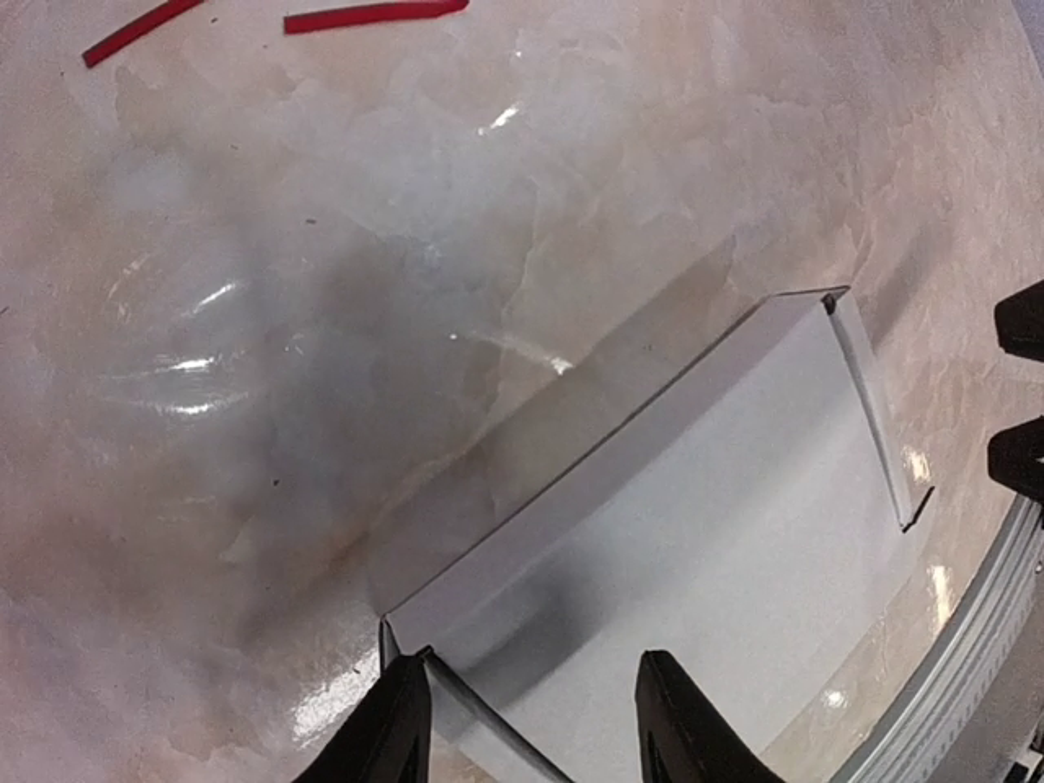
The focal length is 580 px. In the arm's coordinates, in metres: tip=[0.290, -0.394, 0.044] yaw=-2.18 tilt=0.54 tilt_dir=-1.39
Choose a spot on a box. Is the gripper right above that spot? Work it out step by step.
Box: pixel (718, 522)
Going straight down, the gripper lands at: (513, 657)
Gap right in the picture ≈ 0.046 m
Gap up in the picture ≈ 0.021 m
Picture right, in the arm's axes = (cos(yaw), sin(yaw)) = (cos(-2.18), sin(-2.18)) = (-0.572, -0.820)
Picture up, in the arm's axes = (-sin(yaw), cos(yaw)) = (0.820, -0.572)
Move = gap right × picture right + gap up × picture up = 0.046 × (-0.572, -0.820) + 0.021 × (0.820, -0.572) = (-0.009, -0.050) m
Goal = tip + move = (0.290, -0.394) + (-0.009, -0.050) = (0.281, -0.444) m
Distance to move = √((-0.009)² + (-0.050)²) = 0.051 m
Lined up (within 0.02 m)? 0.051 ≥ 0.02, so no
